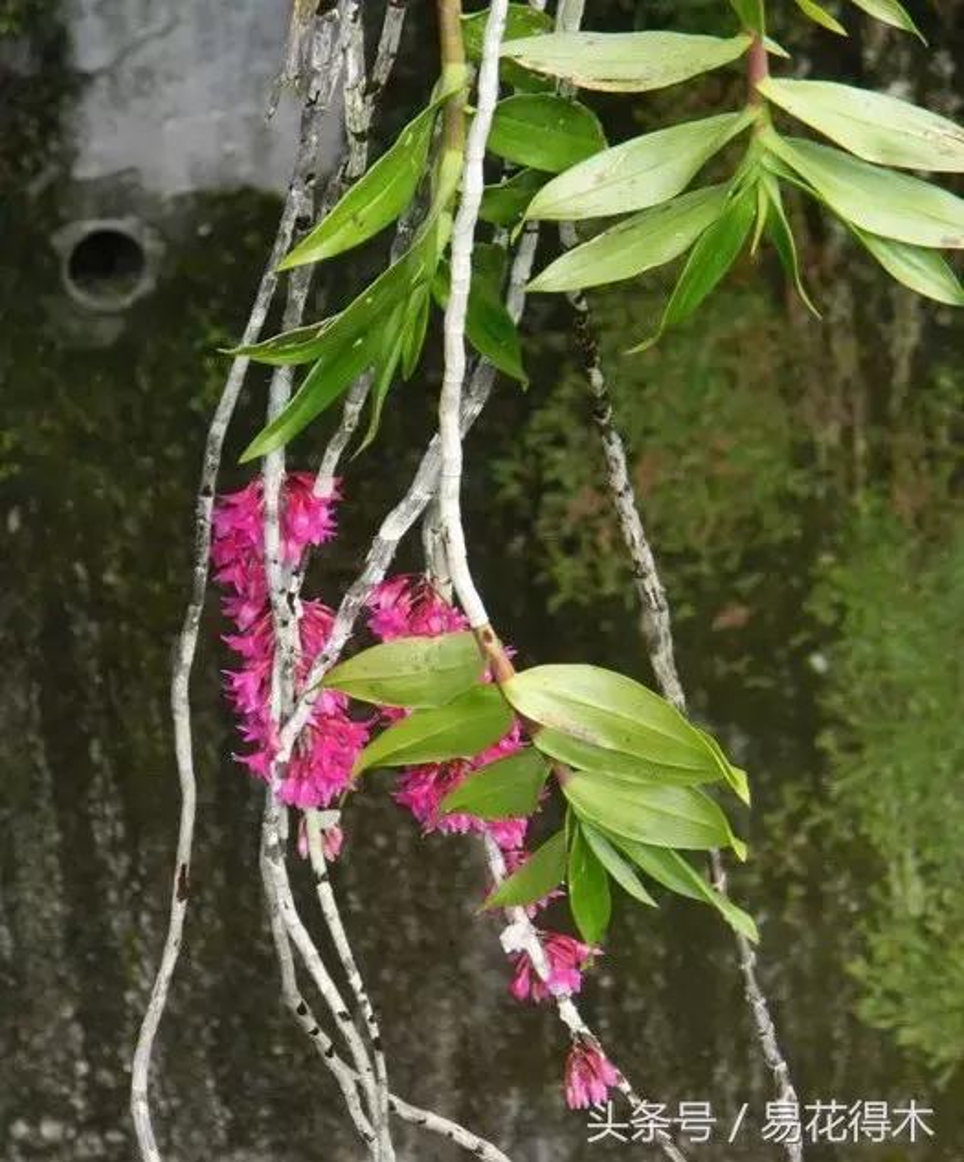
**From the camera's viewpoint, is pixel x=480, y=309 closer in than pixel x=54, y=483? Return a boolean.**
True

**Estimate the camera's range to the green leaf at x=625, y=57. Round it.**
Roughly 66 cm.

**Measured from the camera, is pixel x=2, y=312 farther than pixel x=291, y=518? Return a boolean.**
True

**Measure the straight-line distance from pixel x=480, y=309 to the green leaf at x=625, y=57. Round it.**
That's roughly 12 cm.

**How far off is pixel x=291, y=518 from pixel x=54, y=483? Round it.**
Around 26 cm.

